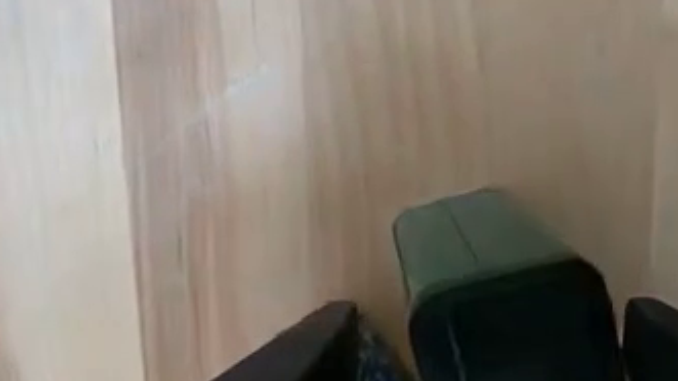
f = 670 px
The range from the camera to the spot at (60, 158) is eighteen centimetres.
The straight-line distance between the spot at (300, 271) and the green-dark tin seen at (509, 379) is nine centimetres.
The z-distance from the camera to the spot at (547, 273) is ten centimetres.
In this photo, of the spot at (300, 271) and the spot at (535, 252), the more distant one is the spot at (300, 271).
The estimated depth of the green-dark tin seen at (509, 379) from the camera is ten centimetres.
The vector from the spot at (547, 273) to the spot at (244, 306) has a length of ten centimetres.
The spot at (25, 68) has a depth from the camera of eighteen centimetres.
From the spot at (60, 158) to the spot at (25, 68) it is two centimetres.
